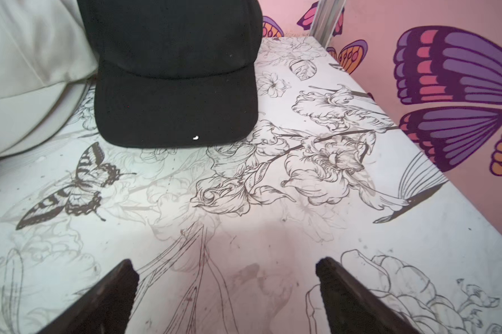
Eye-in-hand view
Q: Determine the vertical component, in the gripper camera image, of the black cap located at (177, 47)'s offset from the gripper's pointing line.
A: up: 98 mm
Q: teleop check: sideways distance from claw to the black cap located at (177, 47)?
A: left: 47 mm
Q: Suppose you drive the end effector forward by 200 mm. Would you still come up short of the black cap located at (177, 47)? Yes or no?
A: no
